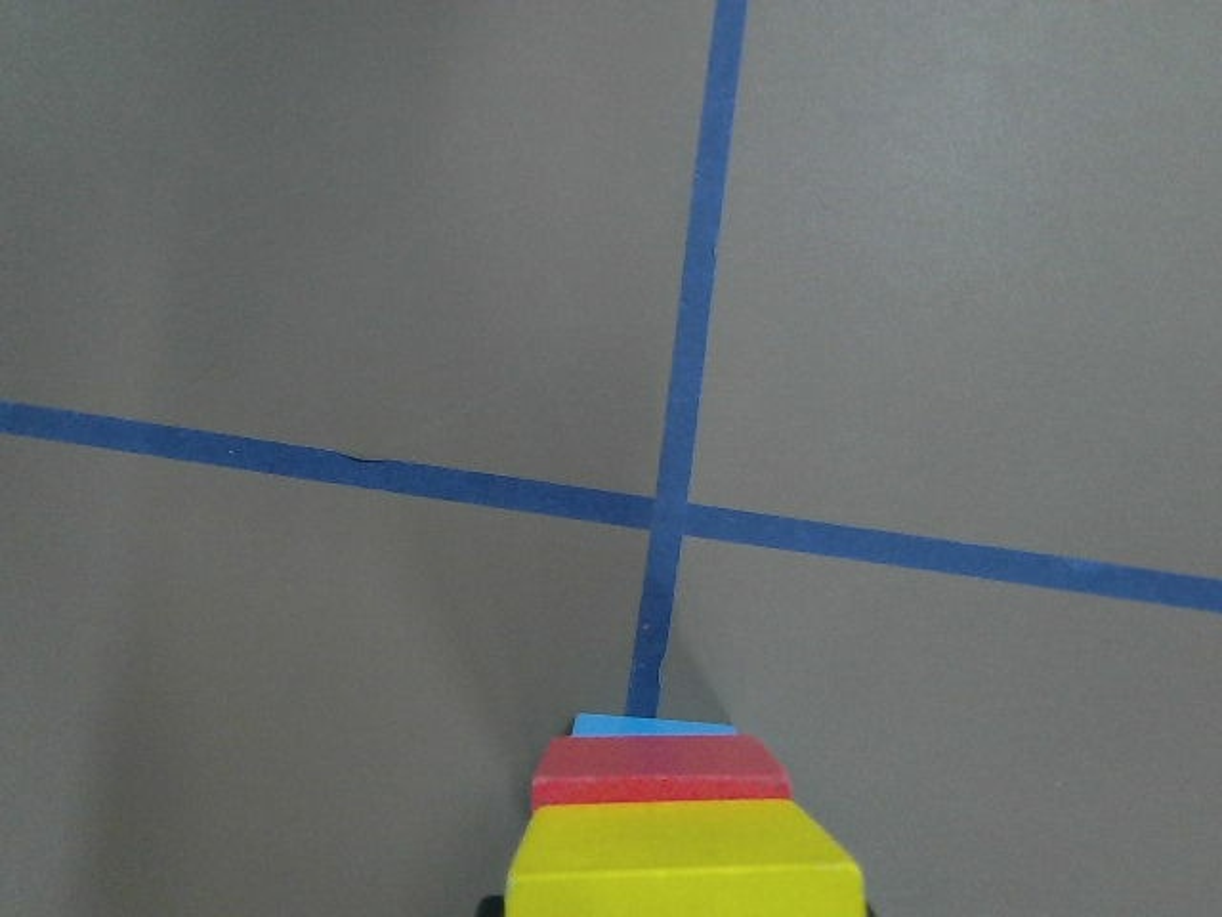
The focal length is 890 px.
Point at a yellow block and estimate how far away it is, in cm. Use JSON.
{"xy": [736, 858], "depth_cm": 15.3}
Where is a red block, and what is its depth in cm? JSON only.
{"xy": [634, 768], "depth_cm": 19.6}
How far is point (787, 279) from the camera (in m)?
0.275
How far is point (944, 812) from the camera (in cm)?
26.6
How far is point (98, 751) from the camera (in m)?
0.271
